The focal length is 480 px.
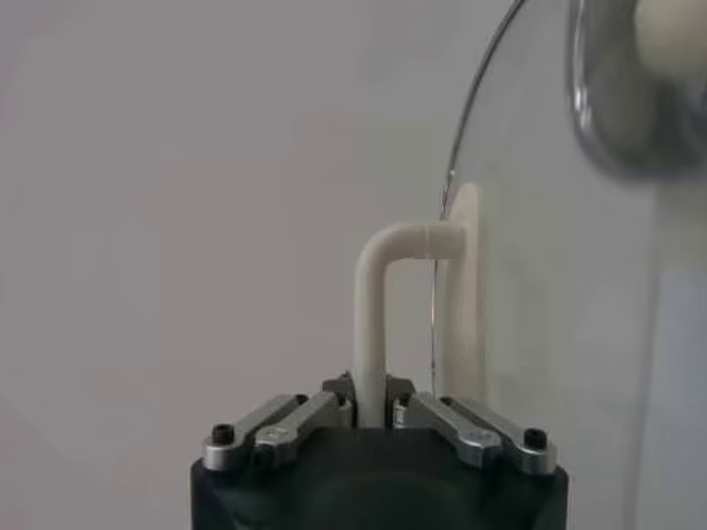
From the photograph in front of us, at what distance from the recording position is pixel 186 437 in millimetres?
549

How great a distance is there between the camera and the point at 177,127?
21.69 inches

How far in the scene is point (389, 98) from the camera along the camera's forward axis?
55.0 cm

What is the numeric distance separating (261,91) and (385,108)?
14.5 centimetres

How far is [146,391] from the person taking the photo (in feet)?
1.80

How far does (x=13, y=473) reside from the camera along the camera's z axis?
1.797 feet

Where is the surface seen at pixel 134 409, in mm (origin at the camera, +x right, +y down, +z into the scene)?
(-257, 169, 548)

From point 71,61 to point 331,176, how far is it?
0.34m

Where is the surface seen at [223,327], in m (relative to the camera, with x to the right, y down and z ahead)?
(-0.151, 0.073, 0.549)

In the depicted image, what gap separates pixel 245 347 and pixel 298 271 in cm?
10.8

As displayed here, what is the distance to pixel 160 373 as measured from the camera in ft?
1.80

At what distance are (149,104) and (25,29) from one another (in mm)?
175

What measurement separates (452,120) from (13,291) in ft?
1.82

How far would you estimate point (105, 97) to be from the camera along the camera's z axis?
55.4 cm

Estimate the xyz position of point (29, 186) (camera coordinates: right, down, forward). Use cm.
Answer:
(-38.5, -9.3, 55.3)

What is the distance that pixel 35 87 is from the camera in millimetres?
554

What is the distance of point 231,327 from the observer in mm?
549

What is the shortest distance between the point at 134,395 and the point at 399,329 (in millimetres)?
320
